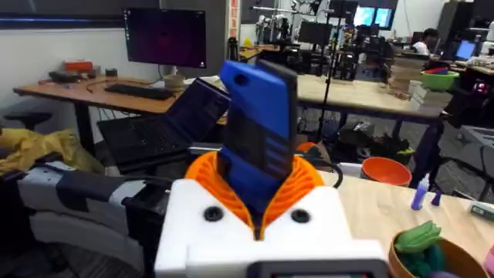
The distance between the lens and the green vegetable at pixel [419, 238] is 0.49 meters.
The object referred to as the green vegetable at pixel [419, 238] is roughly 0.08 meters long.
